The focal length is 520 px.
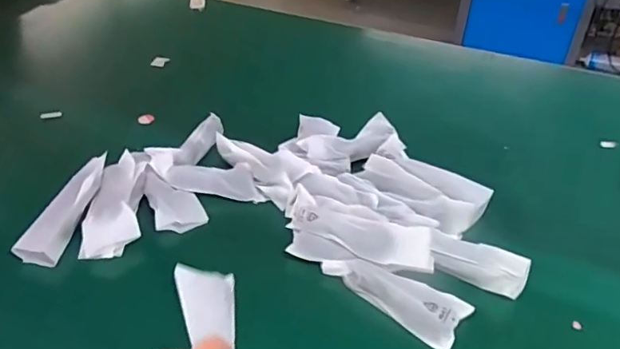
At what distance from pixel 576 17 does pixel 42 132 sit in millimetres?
1902

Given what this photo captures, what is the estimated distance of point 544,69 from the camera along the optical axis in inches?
35.85

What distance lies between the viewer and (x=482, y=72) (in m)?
0.868

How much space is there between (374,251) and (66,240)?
1.123 ft

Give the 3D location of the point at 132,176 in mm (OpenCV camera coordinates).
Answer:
(-219, 3, 625)

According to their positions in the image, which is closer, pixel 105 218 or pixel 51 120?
pixel 105 218

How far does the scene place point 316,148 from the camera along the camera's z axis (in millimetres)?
681

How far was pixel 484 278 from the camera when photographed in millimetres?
547

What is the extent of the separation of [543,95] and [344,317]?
0.470m

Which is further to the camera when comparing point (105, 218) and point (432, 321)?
point (105, 218)

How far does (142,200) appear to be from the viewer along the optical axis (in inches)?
24.72

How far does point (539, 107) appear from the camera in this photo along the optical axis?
808mm

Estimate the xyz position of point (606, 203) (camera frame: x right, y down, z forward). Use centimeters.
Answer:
(38.2, 3.7, 70.8)

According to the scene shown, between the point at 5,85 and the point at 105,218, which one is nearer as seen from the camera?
the point at 105,218

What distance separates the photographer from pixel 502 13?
208.1cm

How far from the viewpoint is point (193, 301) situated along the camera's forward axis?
1.634 ft

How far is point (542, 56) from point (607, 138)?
148.7 centimetres

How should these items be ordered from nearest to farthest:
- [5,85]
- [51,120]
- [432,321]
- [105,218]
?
[432,321] < [105,218] < [51,120] < [5,85]

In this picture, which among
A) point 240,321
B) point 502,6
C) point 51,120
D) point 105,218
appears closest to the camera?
point 105,218

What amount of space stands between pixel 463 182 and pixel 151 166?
386mm

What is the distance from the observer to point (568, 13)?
6.515 ft

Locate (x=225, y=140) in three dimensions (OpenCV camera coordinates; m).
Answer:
(-0.113, -0.045, 0.685)

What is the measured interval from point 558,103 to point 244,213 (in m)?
0.516
